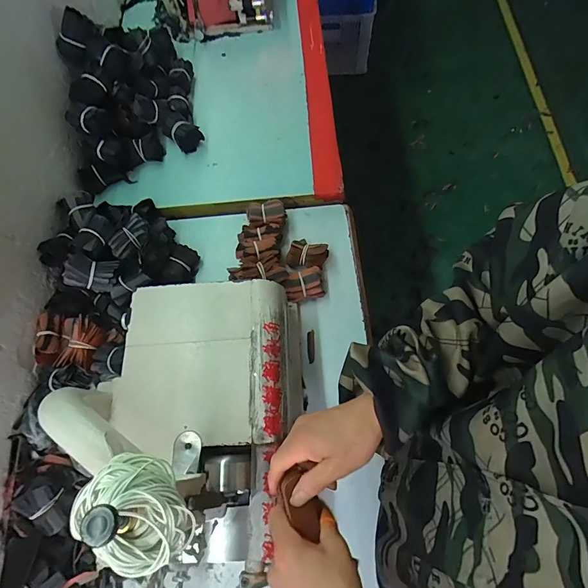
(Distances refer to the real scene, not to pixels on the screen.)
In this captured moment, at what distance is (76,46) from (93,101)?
95mm

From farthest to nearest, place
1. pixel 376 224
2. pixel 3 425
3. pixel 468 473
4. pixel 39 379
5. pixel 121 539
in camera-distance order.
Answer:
pixel 376 224
pixel 39 379
pixel 3 425
pixel 468 473
pixel 121 539

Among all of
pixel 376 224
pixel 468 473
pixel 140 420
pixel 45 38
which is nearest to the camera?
pixel 468 473

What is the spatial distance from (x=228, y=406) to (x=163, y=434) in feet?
0.283

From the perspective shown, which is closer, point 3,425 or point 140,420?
point 140,420

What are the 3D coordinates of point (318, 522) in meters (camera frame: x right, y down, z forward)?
(0.024, 0.222, 0.364)

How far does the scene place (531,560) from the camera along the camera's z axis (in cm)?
24.0

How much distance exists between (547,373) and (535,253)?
0.353 feet

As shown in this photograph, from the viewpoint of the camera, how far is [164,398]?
1.585 feet

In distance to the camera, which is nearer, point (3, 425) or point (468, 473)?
point (468, 473)

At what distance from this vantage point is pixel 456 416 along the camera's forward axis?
14.04 inches

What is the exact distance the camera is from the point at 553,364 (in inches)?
10.08

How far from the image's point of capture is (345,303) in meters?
0.670

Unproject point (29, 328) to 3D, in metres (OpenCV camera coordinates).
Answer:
(-0.418, 0.055, 0.591)

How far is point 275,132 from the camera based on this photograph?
82.4cm

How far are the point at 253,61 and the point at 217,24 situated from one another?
0.386 feet

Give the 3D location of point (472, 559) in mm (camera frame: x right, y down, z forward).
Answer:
(136, 202, 285)

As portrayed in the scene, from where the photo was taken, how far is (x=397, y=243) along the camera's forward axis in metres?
1.539

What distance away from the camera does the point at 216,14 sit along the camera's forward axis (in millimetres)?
894

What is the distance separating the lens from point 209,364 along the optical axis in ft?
1.622

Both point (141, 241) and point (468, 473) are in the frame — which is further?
point (141, 241)

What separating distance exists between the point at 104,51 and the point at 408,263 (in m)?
1.177

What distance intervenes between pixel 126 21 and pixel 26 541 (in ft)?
3.877
